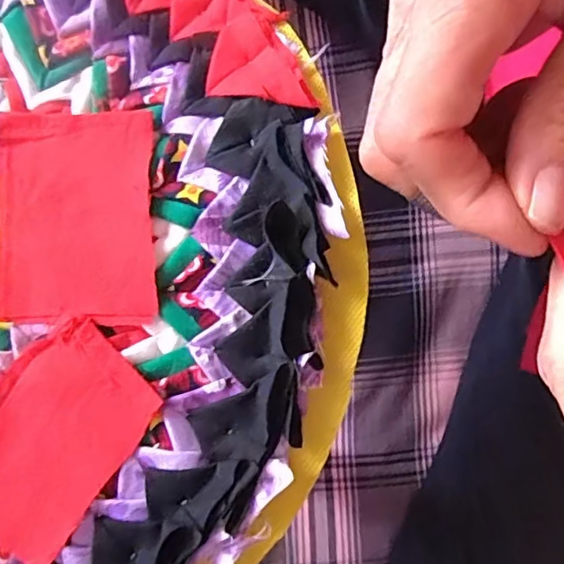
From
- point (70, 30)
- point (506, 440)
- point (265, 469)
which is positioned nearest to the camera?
point (265, 469)

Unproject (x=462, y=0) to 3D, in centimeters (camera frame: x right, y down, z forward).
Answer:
(3.9, -6.1, 12.3)

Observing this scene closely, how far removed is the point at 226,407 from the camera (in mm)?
187

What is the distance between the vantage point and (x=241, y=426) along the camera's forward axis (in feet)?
0.615

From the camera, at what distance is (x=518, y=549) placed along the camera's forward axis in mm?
353

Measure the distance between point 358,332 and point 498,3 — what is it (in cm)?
10.3

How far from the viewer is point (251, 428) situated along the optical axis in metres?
0.186

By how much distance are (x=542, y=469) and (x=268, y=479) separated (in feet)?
0.877

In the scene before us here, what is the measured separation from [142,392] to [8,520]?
0.057m

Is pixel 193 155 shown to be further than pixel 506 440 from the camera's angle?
No

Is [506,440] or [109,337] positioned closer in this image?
[109,337]

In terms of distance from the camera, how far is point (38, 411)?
18.6 centimetres

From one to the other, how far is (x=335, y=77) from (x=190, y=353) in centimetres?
33.0

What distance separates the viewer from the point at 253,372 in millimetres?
188

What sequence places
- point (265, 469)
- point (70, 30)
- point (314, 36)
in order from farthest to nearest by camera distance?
point (314, 36), point (70, 30), point (265, 469)

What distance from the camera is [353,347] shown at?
0.612 ft

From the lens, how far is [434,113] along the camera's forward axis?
0.133 meters

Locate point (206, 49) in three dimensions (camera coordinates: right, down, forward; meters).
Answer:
(-0.026, -0.081, 0.196)

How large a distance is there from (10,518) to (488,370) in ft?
1.088

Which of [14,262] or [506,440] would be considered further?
[506,440]

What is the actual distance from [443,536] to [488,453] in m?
0.063

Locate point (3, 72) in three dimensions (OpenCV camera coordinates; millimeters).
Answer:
(-101, -76, 205)

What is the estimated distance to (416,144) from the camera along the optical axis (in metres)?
0.137
